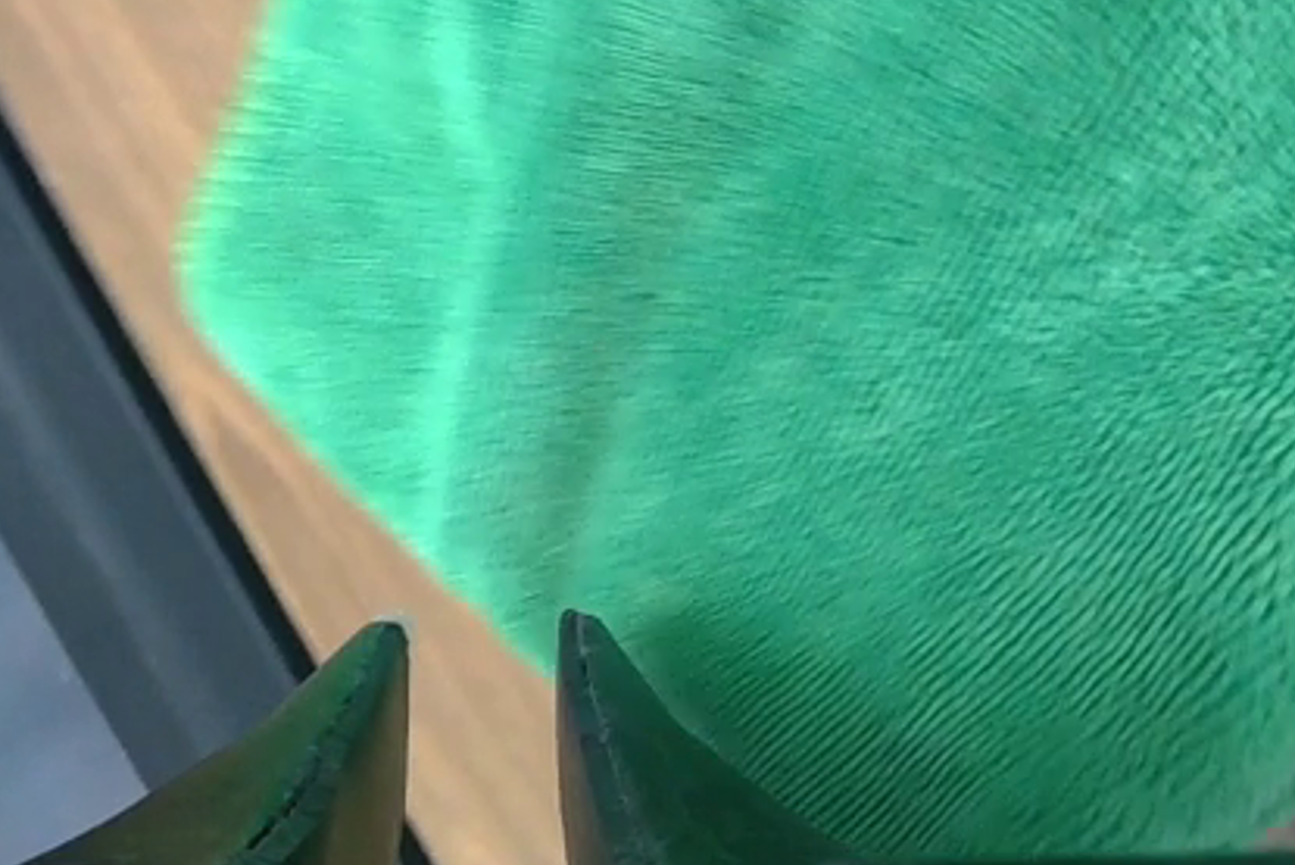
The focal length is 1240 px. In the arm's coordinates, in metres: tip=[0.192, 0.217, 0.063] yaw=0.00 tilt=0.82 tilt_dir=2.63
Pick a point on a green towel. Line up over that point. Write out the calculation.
Green towel: at (925, 198)
Where the gripper would land: (628, 553)
Offset right in the image ≈ 0.033 m
Offset up in the image ≈ 0.054 m
Image right, in the arm's axes = (cos(yaw), sin(yaw)) = (cos(0.00), sin(0.00)) = (1.000, 0.000)
Image up, in the arm's axes = (-sin(yaw), cos(yaw)) = (0.000, 1.000)
Move = offset right · image right + offset up · image up = 0.033 · (1.000, 0.000) + 0.054 · (0.000, 1.000) = (0.033, 0.054) m
Goal = tip + move = (0.192, 0.217) + (0.033, 0.054) = (0.225, 0.271) m
Distance to move = √(0.033² + 0.054²) = 0.063 m
Lined up already (within 0.02 m)? 0.063 ≥ 0.02, so no
